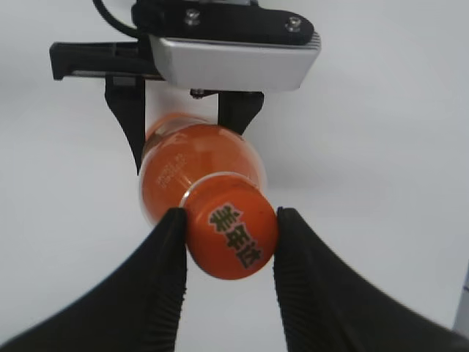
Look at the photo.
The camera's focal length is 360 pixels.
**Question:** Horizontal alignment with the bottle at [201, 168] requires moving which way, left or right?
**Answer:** left

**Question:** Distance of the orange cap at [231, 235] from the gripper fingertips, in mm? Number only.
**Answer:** 11

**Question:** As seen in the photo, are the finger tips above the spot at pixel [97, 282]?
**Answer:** yes

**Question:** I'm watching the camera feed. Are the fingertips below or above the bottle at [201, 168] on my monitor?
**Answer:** below

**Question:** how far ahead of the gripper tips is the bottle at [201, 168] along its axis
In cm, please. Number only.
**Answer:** 2.9

